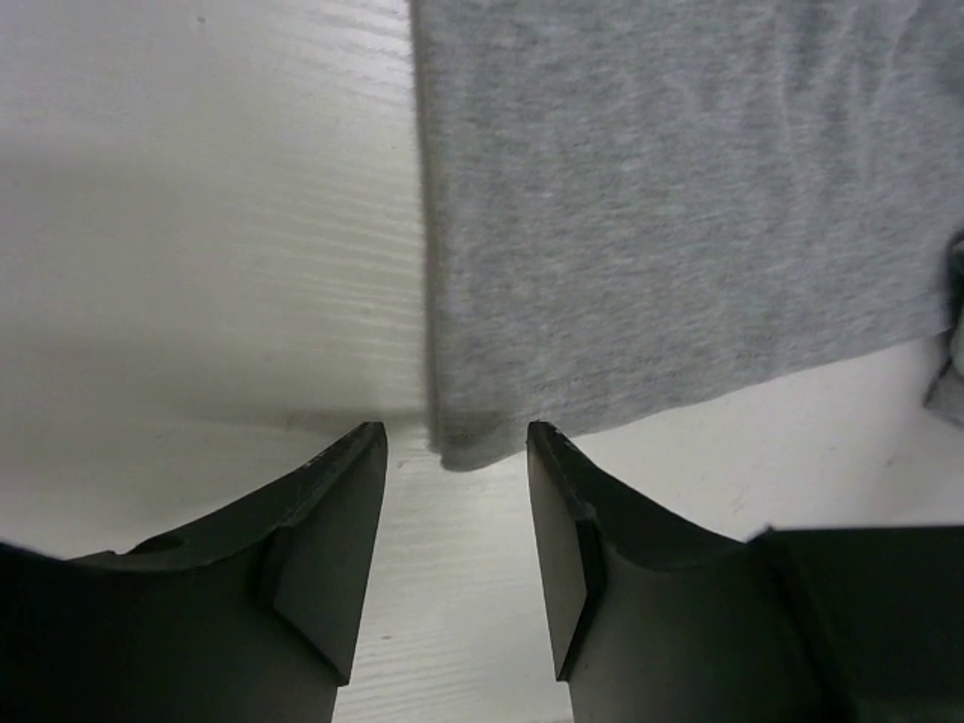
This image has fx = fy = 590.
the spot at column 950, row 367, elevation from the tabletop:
0.0 cm
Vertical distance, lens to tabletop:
13.7 cm
